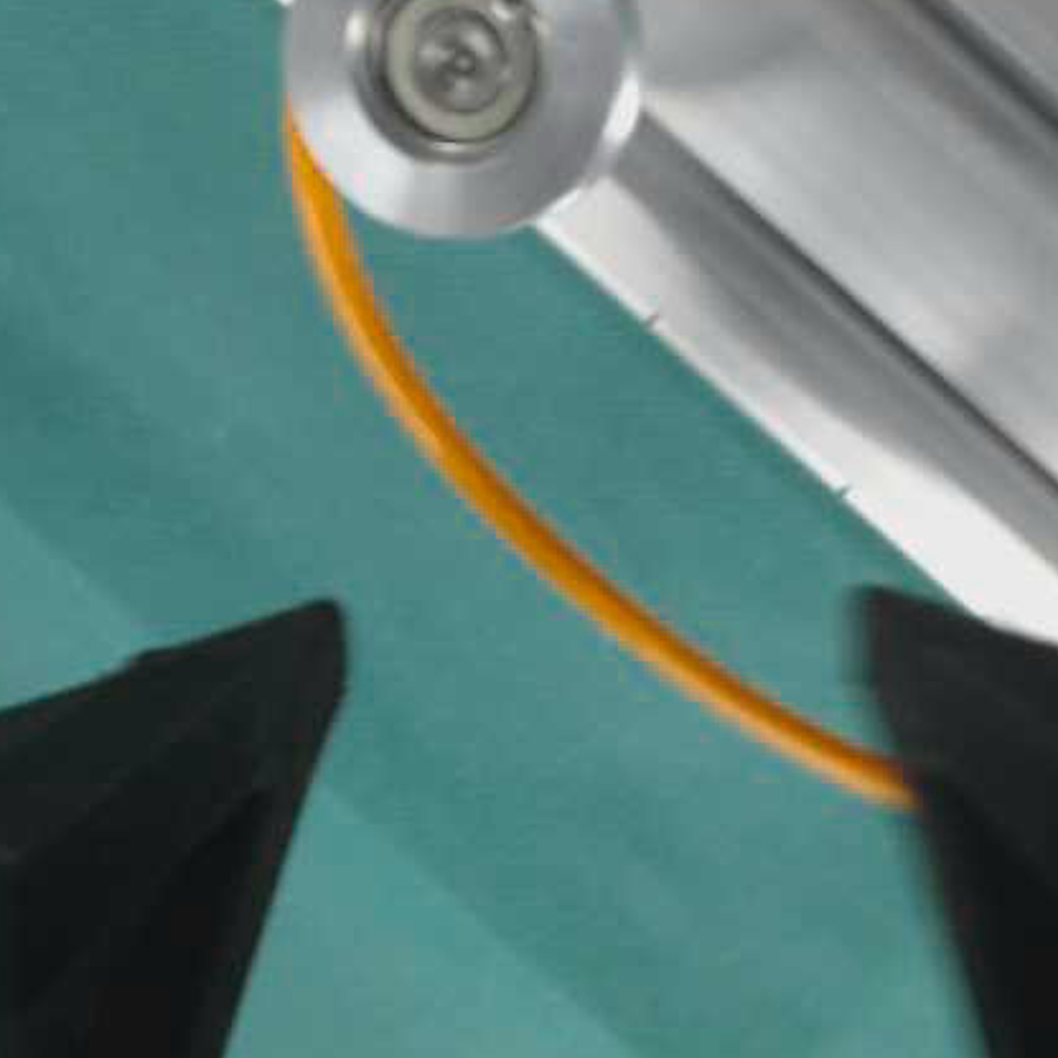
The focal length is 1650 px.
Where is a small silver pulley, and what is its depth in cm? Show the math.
Position in the image: (461, 62)
Opposite edges: (288, 82), (639, 82)
Size in the image = 639 - 288 = 351 px
Actual size: about 3.3 cm
Depth = focal length * actual size / size in the image = 1650 * 3.3 / 351 = 15.5 cm
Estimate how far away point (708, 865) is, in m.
0.24
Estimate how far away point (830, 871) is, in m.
0.24
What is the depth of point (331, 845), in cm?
25.4
